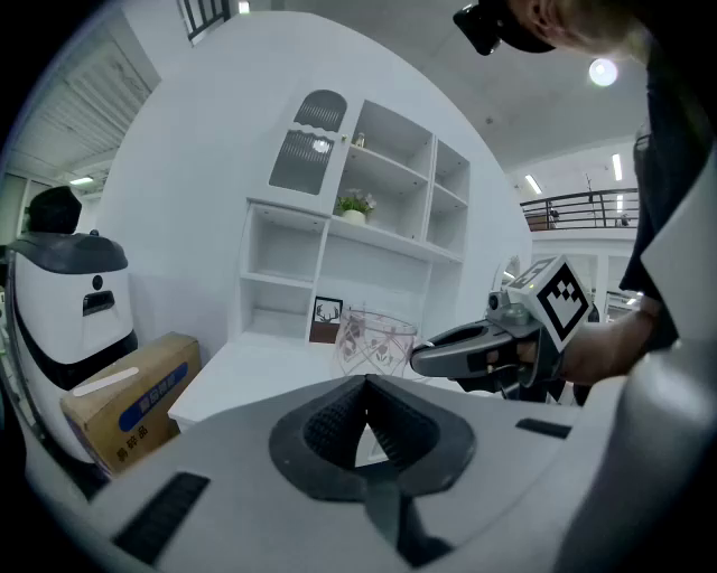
Could you estimate how far point (x=364, y=237) is from the camera? Report lengths in centimetres.
Answer:
75.9
Distance of point (x=225, y=384) from the lens? Report lengths in centimetres.
Answer:
31.8
What's the range from the camera to point (x=370, y=363)? Report lengths in centimetres.
Answer:
15.0
Quick one: point (x=397, y=190) or point (x=348, y=228), which is farther out from the camera?
Answer:
point (x=397, y=190)
Which one is more distant from the lens: point (x=280, y=385) or point (x=402, y=268)?
Answer:
point (x=402, y=268)
From point (x=397, y=190), how far is point (x=280, y=385)? Report lengths in centimetres.
Answer:
98.5
